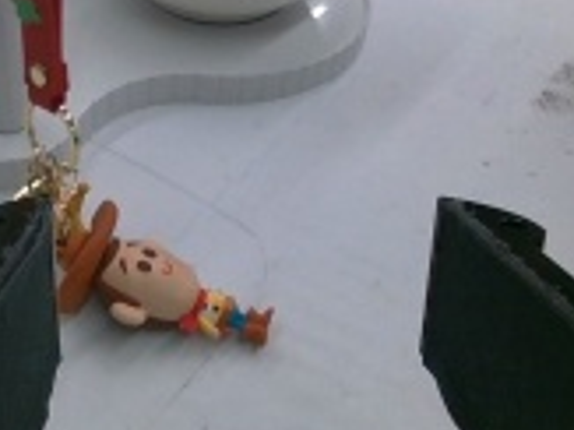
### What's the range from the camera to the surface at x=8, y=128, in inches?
Approx. 11.3 in.

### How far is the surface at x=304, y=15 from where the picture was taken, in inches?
Approx. 15.1 in.

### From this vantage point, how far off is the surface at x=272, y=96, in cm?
Approx. 35.0 cm.

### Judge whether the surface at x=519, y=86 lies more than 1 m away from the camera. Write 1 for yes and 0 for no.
0

